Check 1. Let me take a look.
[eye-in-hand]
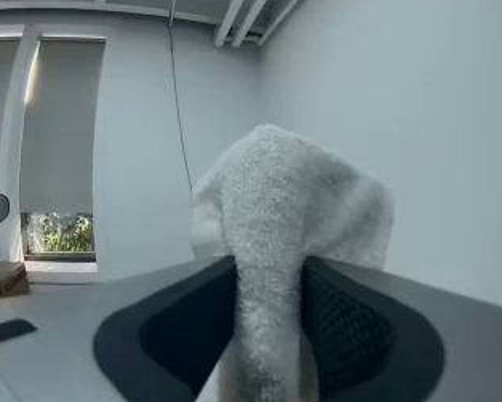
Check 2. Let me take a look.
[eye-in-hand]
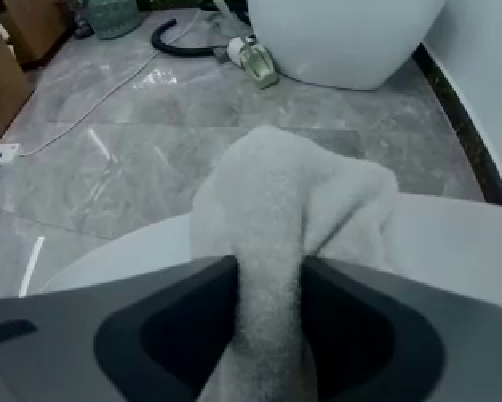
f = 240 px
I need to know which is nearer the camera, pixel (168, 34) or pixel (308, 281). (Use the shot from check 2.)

Pixel (308, 281)

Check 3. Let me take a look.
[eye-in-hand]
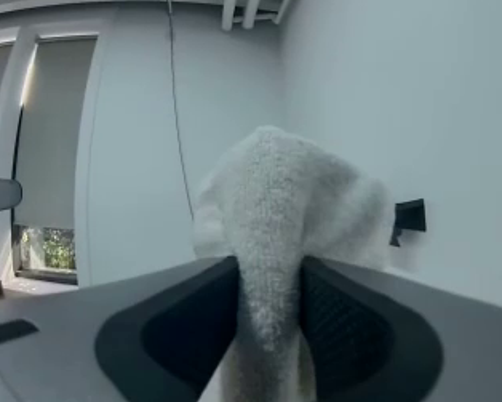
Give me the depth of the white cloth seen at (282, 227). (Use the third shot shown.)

0.4 ft

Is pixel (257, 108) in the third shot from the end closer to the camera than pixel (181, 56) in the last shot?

No

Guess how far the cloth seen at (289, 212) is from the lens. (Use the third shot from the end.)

0.4 ft

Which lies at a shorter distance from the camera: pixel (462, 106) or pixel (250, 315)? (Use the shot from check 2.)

Pixel (250, 315)

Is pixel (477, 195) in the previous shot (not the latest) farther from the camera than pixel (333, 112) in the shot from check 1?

No

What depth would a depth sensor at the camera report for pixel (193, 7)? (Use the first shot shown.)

5.7 ft

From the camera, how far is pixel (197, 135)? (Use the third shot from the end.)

6.8 ft

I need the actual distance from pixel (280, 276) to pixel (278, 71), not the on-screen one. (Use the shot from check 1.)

6.9 ft

